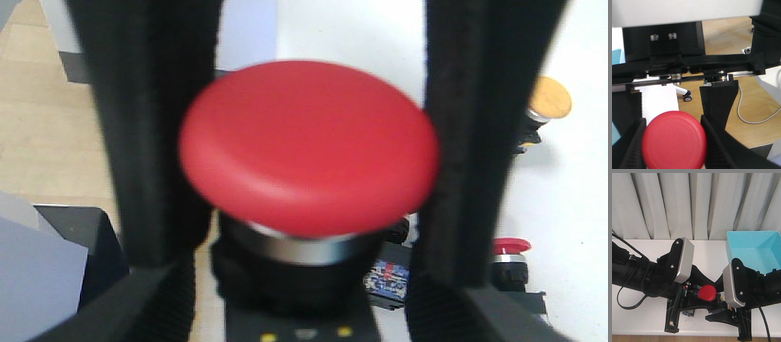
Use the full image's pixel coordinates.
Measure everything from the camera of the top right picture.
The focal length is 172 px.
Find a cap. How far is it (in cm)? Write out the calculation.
Location: (674, 143)
Edges: (642, 139), (706, 139)
Span in pixels = 706 - 642 = 64 px
Real span ≈ 3.3 cm
Depth = focal length × real span / span in pixels = 172 × 3.3 / 64 = 8.9 cm
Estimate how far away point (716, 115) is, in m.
0.161
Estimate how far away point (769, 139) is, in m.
1.022
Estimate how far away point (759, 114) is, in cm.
112.5
